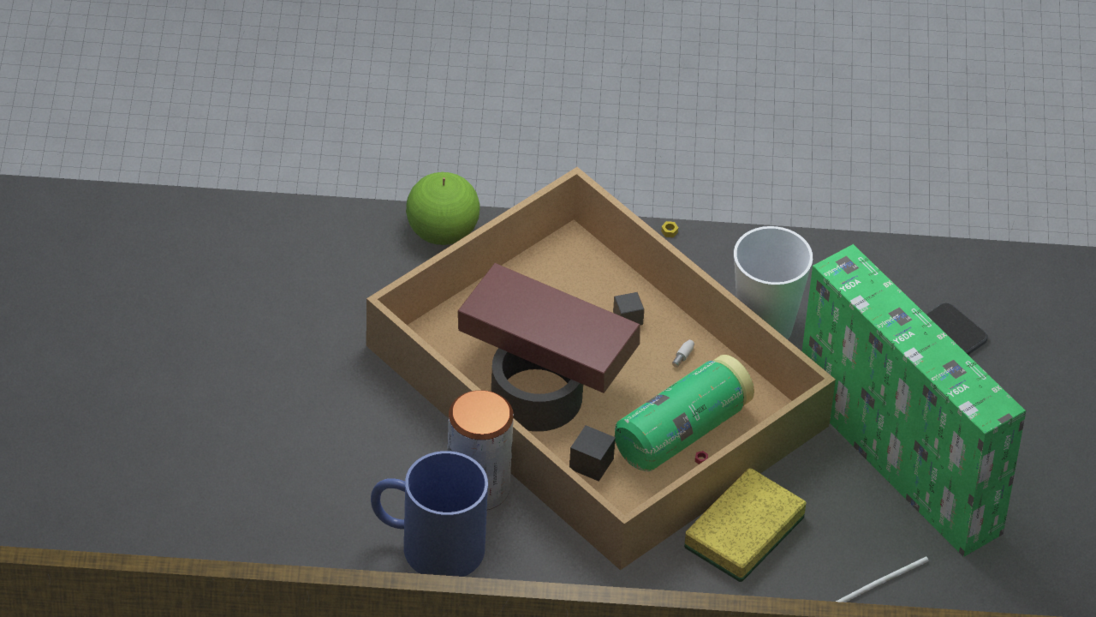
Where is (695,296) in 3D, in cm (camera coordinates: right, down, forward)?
(15.8, -1.2, 464.7)

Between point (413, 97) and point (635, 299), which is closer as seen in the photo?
point (635, 299)

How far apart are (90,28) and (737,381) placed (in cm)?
166.6

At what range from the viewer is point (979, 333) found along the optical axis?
15.316ft

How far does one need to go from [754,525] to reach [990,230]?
4.495 ft

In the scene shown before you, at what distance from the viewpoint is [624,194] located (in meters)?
5.75

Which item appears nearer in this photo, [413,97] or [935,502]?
[935,502]

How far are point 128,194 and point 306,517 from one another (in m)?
0.50

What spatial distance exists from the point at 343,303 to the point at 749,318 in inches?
17.37

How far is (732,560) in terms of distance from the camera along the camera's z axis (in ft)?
14.52

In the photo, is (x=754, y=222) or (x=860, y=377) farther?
(x=754, y=222)

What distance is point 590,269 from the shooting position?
471.6 centimetres

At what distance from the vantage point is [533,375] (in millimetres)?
4610

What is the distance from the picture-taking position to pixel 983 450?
434.5 centimetres

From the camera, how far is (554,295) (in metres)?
4.57

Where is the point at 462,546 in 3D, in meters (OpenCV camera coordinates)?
(-0.086, 0.240, 4.389)

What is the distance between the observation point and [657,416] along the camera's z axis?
14.754 feet
